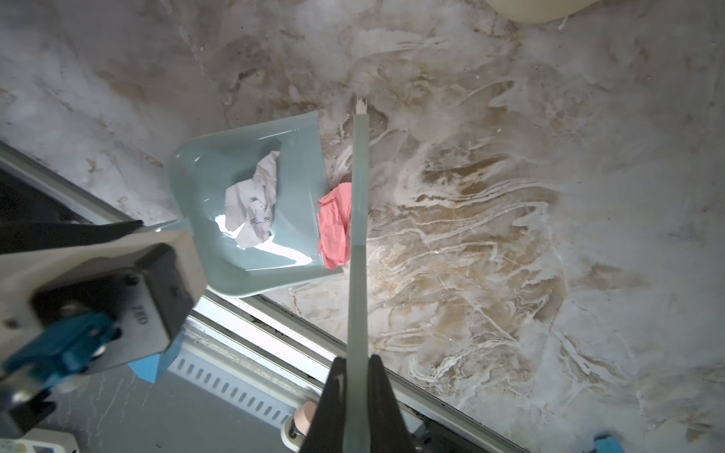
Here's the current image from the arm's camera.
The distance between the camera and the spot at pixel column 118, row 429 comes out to 0.315 metres.
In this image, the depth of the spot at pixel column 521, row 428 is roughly 0.291 metres.
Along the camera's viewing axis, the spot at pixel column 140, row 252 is 0.093 metres out.
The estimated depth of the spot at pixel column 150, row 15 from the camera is 0.182 metres.
